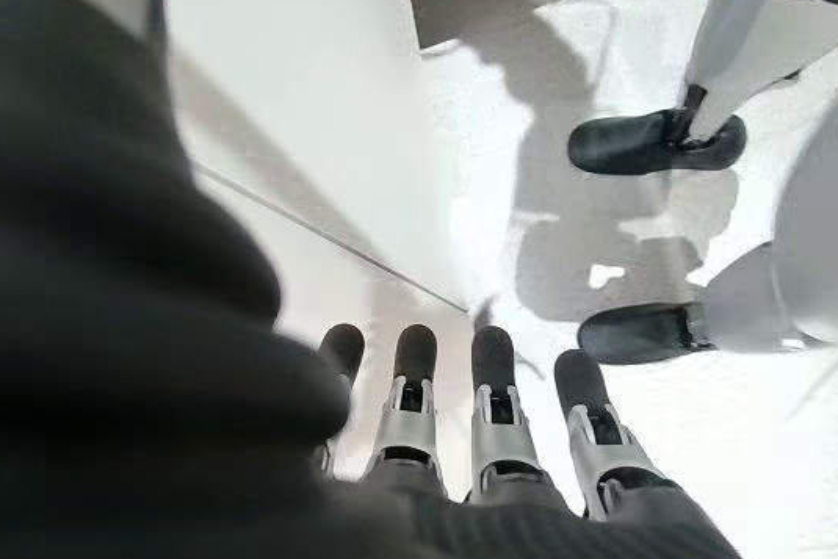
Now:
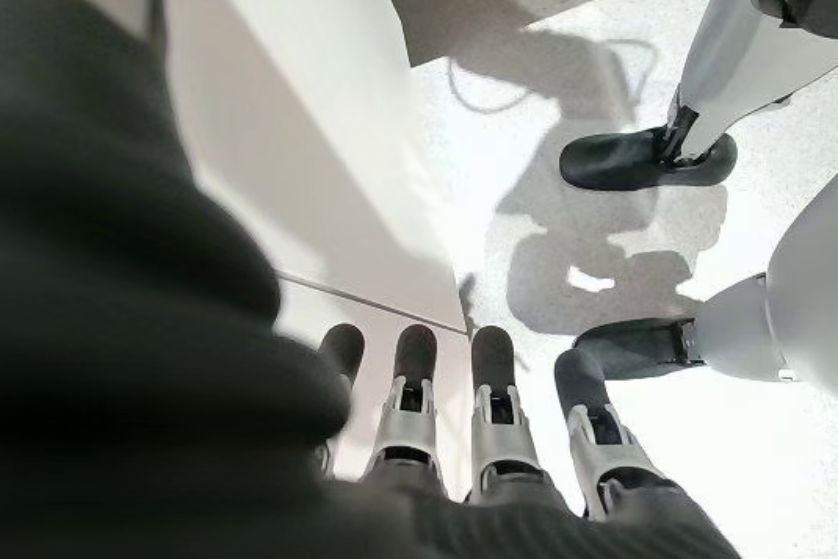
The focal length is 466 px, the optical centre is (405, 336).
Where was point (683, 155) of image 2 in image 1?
[692, 137]
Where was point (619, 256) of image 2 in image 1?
[628, 241]
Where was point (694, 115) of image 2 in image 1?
[703, 93]
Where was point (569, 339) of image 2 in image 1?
[574, 326]
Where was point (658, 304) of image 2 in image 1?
[666, 289]
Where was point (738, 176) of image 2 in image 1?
[748, 159]
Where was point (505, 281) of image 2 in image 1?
[513, 268]
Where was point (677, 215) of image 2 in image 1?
[685, 199]
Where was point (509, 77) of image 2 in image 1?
[519, 60]
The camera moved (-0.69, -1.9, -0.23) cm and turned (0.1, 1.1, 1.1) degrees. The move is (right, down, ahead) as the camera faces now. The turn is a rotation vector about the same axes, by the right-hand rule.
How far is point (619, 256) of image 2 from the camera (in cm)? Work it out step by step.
Same point in image 1: (628, 241)
Lens distortion: small
Without the rotation = (628, 241) rotated by (-0.1, -1.1, -1.1) degrees = (615, 239)
Shift in y = 239 − 256 = -17 px
Pixels from centre = 239 − 336 = -97 px
Depth = (focal length × move down − pixels from centre × move ahead) / shift = (466 × (-1.9) − (-97) × (-0.23)) / (-17) = (-885.4 − 22.31) / (-17) = -907.71 / (-17) = 53.4 cm
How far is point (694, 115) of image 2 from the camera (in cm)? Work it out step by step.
Same point in image 1: (703, 93)
Lens distortion: small
Without the rotation = (703, 93) rotated by (-0.1, -1.1, -1.1) degrees = (686, 91)
Shift in y = 91 − 115 = -24 px
Pixels from centre = 91 − 336 = -245 px
Depth = (focal length × move down − pixels from centre × move ahead) / shift = (466 × (-1.9) − (-245) × (-0.23)) / (-24) = (-885.4 − 56.35) / (-24) = -941.75 / (-24) = 39.2 cm
